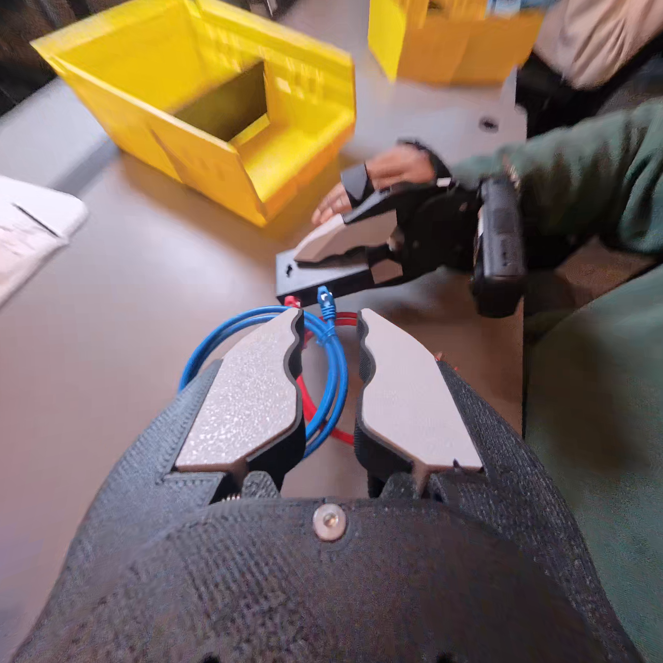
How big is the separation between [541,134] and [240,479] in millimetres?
1140

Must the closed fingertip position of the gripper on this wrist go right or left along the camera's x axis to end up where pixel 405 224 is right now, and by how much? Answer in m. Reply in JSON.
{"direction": "right", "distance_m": 0.060}

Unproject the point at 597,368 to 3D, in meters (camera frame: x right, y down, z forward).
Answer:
(0.217, 0.031, 0.227)

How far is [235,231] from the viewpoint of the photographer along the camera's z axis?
34.7 cm

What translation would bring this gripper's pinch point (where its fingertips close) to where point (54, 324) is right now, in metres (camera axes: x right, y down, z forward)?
(-0.281, 0.001, 0.138)

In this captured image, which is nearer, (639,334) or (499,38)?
(639,334)

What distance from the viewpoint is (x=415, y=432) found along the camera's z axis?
2.77 inches

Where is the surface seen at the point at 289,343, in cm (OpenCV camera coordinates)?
(-1.5, 0.4, 10.1)

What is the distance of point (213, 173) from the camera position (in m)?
0.304

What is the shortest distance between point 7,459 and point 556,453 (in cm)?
45.4

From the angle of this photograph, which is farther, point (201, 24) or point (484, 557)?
point (201, 24)

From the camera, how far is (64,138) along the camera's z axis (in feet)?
1.314

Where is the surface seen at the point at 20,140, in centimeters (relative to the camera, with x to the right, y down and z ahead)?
(-44.1, -27.1, 39.4)

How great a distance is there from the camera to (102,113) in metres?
0.334

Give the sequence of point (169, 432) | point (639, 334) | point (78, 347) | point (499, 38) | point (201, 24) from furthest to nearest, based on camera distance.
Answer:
1. point (499, 38)
2. point (201, 24)
3. point (78, 347)
4. point (639, 334)
5. point (169, 432)

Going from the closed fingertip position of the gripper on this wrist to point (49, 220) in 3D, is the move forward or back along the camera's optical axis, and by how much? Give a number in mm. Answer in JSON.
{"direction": "forward", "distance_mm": 188}

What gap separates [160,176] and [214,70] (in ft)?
0.677

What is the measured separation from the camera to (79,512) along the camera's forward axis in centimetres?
21.8

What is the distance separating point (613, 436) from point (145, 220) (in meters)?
0.506

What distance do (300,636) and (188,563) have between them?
2.0cm

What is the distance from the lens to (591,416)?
0.712 feet

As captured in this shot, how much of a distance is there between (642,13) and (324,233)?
3.047 ft

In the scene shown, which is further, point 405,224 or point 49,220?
point 49,220

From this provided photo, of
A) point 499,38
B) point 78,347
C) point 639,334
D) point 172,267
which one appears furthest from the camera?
point 499,38

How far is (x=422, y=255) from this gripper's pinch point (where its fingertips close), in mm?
142

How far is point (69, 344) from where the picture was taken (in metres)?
0.275

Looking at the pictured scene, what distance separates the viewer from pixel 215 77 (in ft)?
1.441
